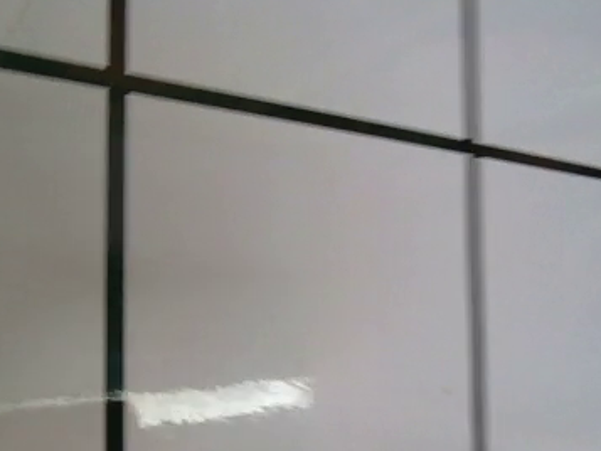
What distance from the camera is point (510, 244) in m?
0.190

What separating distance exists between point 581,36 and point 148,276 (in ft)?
0.548

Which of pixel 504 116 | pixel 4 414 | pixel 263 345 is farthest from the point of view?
pixel 504 116

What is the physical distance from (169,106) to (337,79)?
45 millimetres

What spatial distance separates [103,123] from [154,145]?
1.1cm

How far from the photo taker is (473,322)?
17.8 centimetres

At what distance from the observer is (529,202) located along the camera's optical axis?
0.647 feet

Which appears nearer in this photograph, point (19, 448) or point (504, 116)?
point (19, 448)

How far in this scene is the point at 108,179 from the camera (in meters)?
0.127

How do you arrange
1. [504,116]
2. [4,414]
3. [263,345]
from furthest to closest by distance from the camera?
[504,116]
[263,345]
[4,414]

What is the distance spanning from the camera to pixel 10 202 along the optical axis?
117 millimetres

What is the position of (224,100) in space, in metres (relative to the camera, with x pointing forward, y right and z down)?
(0.143, -0.016, -0.026)

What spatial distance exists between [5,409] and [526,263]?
14.4cm

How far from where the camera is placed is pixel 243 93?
0.480ft

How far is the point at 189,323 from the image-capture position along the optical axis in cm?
13.2

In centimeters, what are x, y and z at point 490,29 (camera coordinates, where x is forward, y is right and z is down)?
(19.5, 5.4, -5.6)

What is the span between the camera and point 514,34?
7.91 inches

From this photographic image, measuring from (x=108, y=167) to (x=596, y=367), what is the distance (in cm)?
16.3

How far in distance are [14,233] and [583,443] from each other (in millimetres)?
174

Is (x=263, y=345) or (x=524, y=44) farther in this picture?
(x=524, y=44)

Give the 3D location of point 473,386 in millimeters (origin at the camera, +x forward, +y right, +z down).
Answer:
(176, 46, 43)

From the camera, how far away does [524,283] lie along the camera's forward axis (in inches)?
7.56
